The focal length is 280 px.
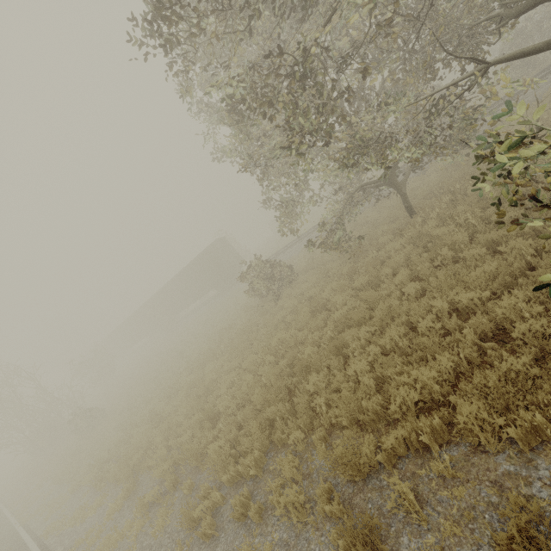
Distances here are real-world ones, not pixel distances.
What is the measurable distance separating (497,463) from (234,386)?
8.05 meters

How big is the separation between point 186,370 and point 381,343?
12.6 meters

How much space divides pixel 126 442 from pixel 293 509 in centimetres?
1165

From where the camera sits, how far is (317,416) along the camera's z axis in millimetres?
6480

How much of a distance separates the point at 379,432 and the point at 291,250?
777 inches

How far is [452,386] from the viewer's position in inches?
191

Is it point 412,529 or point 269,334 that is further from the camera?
point 269,334

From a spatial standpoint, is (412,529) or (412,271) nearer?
(412,529)

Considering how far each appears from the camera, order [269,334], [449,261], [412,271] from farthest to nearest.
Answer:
[269,334]
[412,271]
[449,261]

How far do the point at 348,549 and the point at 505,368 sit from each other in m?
3.31

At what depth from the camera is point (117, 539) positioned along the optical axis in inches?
291

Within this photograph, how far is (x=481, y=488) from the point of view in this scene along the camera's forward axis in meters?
3.34

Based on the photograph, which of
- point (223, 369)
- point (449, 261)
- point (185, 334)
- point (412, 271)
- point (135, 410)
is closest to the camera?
point (449, 261)

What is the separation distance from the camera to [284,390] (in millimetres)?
7730

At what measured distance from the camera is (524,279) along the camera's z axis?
530cm

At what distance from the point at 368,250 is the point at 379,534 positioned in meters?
10.2

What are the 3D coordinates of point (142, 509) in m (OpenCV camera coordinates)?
(-3.65, 6.41, 7.55)

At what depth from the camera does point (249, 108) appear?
6.03 m

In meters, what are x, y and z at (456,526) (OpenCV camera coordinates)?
(2.07, 2.86, 3.14)

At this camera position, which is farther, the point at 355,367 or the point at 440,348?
the point at 355,367

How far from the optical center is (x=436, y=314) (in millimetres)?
6562

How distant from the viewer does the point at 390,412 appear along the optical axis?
5.07 m
